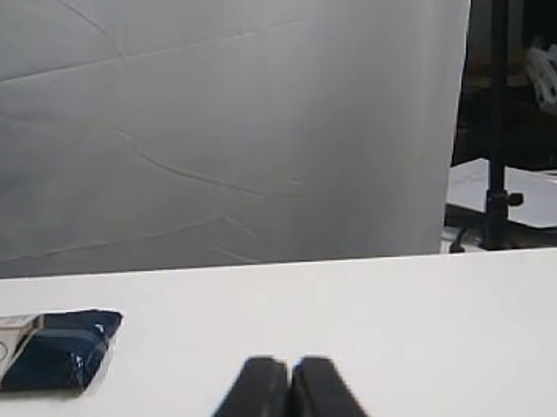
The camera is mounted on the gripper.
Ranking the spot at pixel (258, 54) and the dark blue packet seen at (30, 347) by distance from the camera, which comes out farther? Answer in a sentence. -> Between the spot at pixel (258, 54) and the dark blue packet seen at (30, 347), the greater distance from the camera belongs to the spot at pixel (258, 54).
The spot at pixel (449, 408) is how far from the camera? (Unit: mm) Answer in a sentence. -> The spot at pixel (449, 408) has a depth from the camera of 487mm.
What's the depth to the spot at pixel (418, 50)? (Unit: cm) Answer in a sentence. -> The estimated depth of the spot at pixel (418, 50) from the camera is 100.9cm.
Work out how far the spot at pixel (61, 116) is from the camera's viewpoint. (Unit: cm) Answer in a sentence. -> The spot at pixel (61, 116) appears at a camera distance of 104.5cm.
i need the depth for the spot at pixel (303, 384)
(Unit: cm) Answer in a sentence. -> The camera is separated from the spot at pixel (303, 384) by 10.4cm.
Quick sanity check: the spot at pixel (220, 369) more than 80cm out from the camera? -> no
